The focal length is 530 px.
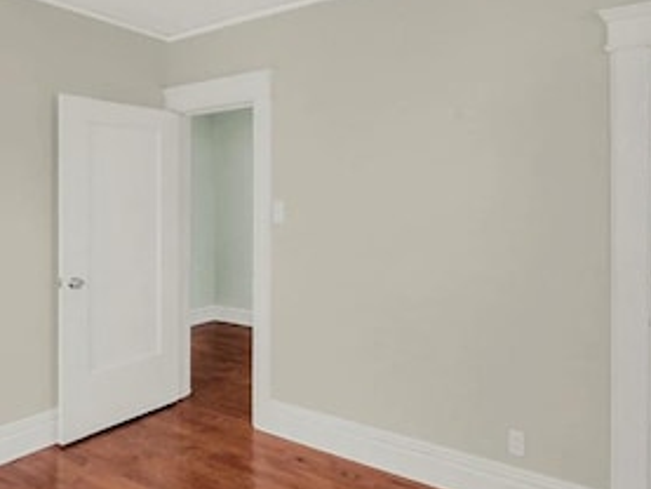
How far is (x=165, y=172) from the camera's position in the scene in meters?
3.64

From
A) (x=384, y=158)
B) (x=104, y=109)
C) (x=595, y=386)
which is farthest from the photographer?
(x=104, y=109)

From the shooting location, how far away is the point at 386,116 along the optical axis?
2688 mm

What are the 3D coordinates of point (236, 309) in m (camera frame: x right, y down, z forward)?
(-0.94, 0.69, 6.17)

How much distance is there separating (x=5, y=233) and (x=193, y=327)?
121 inches

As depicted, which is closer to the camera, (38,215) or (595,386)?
(595,386)

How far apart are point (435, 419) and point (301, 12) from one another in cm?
233

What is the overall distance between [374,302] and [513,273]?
2.53 ft

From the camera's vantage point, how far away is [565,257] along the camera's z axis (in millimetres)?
2177

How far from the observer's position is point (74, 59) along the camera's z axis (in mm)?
3251

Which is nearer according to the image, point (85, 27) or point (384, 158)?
point (384, 158)

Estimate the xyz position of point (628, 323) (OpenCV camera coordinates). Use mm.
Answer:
(1220, 302, 2010)

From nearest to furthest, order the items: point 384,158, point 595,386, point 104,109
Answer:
1. point 595,386
2. point 384,158
3. point 104,109

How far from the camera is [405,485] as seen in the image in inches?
105

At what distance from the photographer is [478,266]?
2.44 m

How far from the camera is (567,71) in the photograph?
211cm

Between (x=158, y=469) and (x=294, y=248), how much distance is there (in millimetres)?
1342

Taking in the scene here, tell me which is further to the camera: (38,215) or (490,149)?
(38,215)

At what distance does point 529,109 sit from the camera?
222cm

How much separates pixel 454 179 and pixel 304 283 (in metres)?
1.10

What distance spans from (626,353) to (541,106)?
108 cm

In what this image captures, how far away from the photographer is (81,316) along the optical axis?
3258mm

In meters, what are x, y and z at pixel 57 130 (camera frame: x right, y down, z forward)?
(-1.52, -0.69, 3.19)
